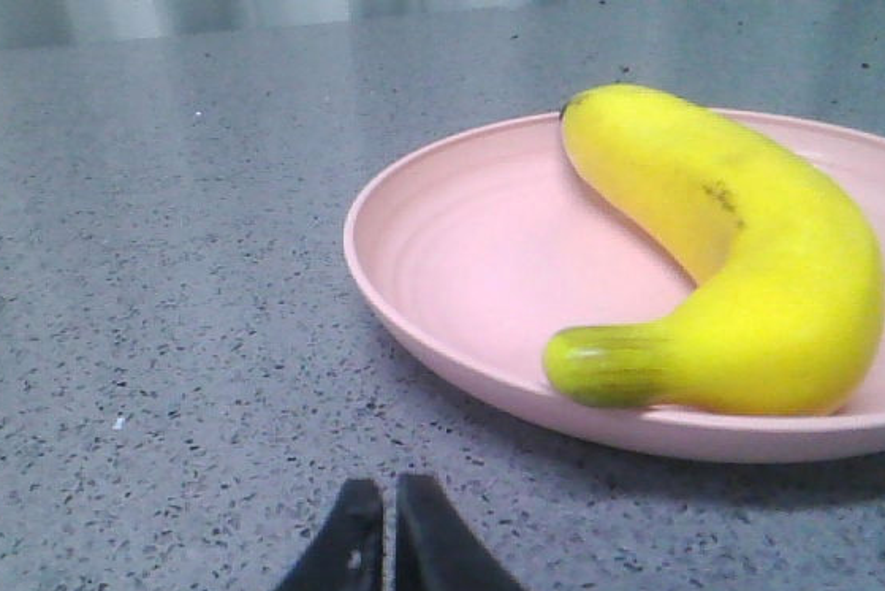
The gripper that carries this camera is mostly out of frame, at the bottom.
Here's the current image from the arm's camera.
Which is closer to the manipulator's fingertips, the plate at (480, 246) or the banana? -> The banana.
